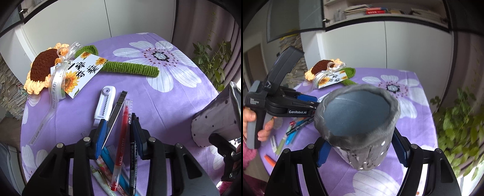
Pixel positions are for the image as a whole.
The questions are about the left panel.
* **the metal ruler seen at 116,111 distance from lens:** 14.8 centimetres
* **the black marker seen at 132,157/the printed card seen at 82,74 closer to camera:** The black marker
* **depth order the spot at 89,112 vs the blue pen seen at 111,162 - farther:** The spot at 89,112
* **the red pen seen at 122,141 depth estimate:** 11.8 centimetres
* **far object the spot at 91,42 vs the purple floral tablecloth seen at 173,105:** The spot at 91,42
